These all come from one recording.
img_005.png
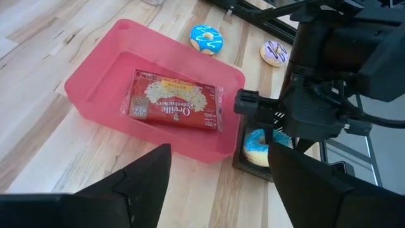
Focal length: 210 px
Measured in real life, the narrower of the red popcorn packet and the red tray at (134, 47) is the red popcorn packet.
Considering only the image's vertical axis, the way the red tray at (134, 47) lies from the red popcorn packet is up.
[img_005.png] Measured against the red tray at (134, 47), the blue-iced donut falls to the right in the image.
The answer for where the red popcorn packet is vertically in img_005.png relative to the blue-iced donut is down.
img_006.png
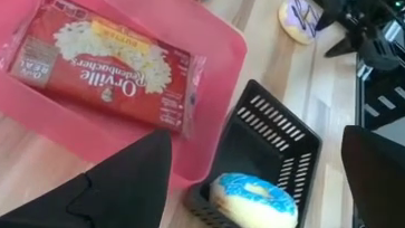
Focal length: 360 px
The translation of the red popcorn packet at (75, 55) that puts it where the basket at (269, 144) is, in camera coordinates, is 18.7 cm right, 10.0 cm down and 10.7 cm forward.
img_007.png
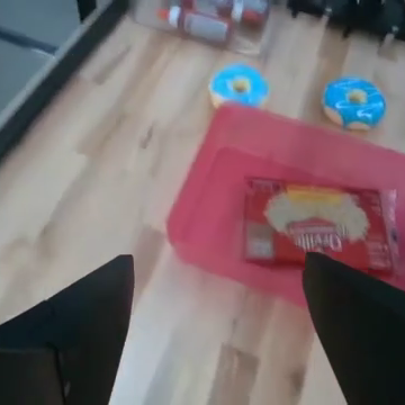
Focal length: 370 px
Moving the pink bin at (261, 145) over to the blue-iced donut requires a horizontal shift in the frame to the right.
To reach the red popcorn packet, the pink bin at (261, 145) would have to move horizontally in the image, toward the right.
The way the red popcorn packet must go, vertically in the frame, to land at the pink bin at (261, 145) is up.
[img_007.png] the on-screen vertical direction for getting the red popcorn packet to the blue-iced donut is up
